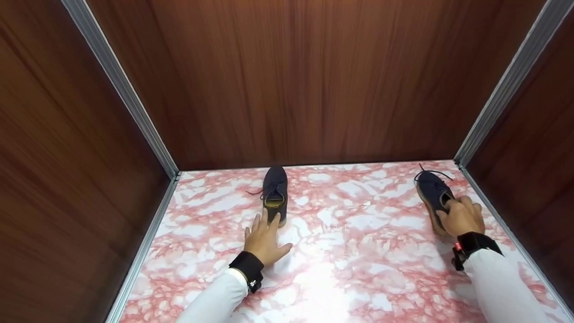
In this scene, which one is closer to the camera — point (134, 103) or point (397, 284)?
point (397, 284)

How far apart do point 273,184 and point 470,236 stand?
54.5 centimetres

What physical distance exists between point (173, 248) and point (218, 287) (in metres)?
0.335

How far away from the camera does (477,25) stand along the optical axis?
0.635 m

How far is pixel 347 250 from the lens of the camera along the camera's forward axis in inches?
27.89

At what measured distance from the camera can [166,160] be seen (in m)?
0.969

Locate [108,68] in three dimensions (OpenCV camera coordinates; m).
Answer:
(-0.508, -0.276, 0.689)

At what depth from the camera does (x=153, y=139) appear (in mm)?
888

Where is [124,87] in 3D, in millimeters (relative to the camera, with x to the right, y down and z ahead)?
(-494, -239, 739)

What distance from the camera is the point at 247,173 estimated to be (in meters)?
0.973

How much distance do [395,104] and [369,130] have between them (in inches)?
4.98

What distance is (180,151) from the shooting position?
0.990 metres

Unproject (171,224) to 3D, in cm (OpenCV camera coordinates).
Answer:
(-38.3, 21.0, 81.7)

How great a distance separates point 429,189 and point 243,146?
0.681 meters

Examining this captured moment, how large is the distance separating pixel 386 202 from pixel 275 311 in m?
0.499

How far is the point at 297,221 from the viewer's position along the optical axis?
789mm

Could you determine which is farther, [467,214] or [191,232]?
[191,232]

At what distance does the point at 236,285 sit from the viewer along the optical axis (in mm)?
511

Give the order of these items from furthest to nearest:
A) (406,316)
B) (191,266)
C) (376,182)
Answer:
(376,182), (191,266), (406,316)

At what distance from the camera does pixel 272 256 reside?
0.601 metres

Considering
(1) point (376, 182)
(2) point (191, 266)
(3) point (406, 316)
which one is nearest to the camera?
(3) point (406, 316)

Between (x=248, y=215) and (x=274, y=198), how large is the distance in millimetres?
117
